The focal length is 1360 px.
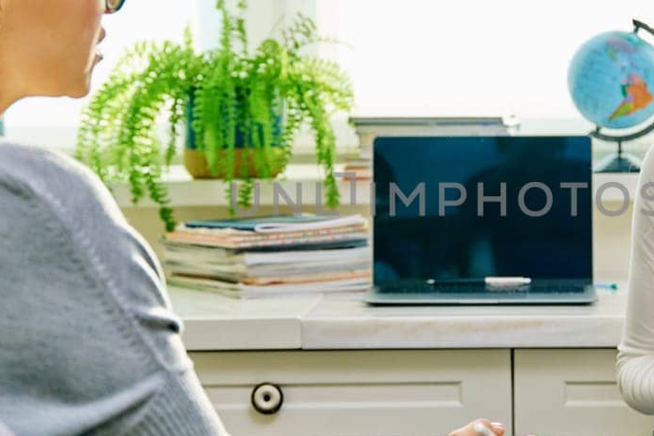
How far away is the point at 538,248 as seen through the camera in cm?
195

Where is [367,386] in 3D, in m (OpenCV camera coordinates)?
(0.05, 0.22, 1.81)

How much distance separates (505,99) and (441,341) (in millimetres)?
803

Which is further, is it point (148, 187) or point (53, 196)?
point (148, 187)

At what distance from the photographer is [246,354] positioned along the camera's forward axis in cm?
182

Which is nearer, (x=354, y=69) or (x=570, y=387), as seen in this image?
(x=570, y=387)

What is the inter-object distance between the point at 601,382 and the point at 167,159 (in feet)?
3.03

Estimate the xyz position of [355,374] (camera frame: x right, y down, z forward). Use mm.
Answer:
(39, 207, 1807)

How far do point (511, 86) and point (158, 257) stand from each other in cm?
70

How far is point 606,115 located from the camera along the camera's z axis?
2.24m

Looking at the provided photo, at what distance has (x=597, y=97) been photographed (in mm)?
2228

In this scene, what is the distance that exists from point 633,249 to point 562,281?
15.5 inches

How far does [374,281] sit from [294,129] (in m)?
0.43

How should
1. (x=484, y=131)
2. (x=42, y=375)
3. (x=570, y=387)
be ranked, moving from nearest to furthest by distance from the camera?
(x=42, y=375) → (x=570, y=387) → (x=484, y=131)

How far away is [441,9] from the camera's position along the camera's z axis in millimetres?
2483

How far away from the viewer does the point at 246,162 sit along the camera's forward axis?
231 centimetres

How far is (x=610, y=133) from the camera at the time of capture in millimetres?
2258

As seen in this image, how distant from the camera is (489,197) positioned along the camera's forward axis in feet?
6.40

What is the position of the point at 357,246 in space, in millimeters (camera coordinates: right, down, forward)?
(49, 45, 2142)

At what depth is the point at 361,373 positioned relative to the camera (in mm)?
1805

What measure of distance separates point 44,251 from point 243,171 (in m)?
1.52

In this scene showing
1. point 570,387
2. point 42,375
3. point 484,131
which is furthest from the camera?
point 484,131
